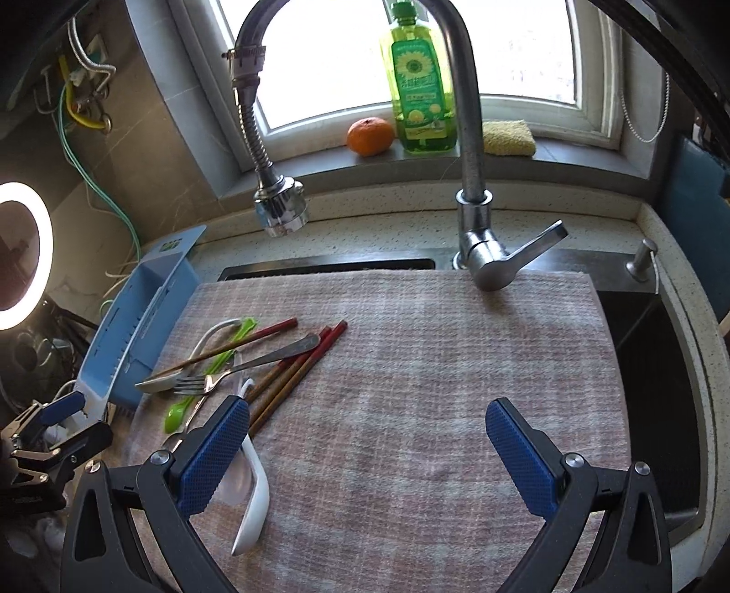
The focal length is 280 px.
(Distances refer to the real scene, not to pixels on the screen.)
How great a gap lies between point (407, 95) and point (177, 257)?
0.430 m

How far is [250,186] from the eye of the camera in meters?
0.443

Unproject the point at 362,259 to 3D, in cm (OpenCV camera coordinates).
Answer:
(-0.5, -7.6, 36.8)

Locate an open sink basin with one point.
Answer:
(648,388)

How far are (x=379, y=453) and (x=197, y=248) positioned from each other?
56.9cm

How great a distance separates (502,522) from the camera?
0.138 m

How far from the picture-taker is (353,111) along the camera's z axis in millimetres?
407

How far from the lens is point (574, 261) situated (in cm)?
28.1

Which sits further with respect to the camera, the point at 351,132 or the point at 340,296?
the point at 351,132

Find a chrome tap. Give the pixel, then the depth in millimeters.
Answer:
(470, 137), 192 millimeters

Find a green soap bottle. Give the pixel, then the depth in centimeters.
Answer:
(420, 82), 27.4 centimeters

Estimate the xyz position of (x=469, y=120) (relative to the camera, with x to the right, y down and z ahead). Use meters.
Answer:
(0.084, -0.161, 0.179)

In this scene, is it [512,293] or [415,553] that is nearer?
[415,553]

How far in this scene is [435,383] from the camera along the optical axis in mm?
214

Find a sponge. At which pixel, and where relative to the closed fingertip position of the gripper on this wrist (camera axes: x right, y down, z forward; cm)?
[508,137], offset (20.2, -29.5, 17.9)

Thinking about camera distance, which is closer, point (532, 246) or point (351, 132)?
point (532, 246)

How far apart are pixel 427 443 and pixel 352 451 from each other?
56 millimetres

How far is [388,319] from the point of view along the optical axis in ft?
0.857

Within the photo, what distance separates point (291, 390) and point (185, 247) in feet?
1.003

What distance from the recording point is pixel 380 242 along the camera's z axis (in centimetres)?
38.7

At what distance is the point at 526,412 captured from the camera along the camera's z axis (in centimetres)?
17.9
